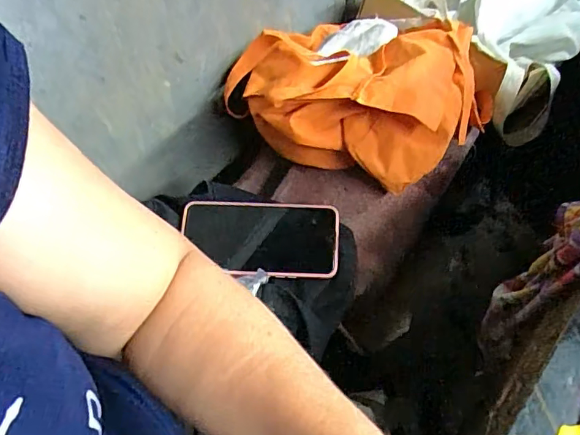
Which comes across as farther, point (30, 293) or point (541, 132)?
point (541, 132)

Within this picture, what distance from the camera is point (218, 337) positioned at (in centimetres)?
26.4

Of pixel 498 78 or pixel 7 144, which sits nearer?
pixel 7 144

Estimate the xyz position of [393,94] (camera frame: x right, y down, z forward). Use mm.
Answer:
(105, -124, 487)

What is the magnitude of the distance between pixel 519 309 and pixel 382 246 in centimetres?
17.3

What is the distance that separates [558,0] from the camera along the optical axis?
723 millimetres

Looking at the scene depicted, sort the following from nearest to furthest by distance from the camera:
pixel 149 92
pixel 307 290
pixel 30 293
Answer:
pixel 30 293 < pixel 307 290 < pixel 149 92

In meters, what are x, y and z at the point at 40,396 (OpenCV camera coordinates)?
(-0.102, 0.073, 0.201)

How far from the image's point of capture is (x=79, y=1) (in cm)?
46.2

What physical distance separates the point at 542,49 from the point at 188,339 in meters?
0.652

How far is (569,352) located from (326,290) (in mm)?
255

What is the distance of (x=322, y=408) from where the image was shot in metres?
0.224

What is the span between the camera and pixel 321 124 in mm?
525

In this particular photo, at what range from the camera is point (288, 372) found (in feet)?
0.805

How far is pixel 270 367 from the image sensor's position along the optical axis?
0.247 meters

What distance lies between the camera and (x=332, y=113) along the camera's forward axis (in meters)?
0.514

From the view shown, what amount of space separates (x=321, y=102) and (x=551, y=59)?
399 mm

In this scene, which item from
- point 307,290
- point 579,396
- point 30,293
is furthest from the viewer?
point 307,290

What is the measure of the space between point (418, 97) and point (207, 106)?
0.298 meters

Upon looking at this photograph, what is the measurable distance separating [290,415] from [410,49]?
1.383 ft

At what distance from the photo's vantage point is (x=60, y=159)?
0.748ft

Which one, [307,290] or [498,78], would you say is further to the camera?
[498,78]

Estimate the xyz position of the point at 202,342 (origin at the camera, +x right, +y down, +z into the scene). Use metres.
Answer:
(-0.048, 0.068, 0.265)
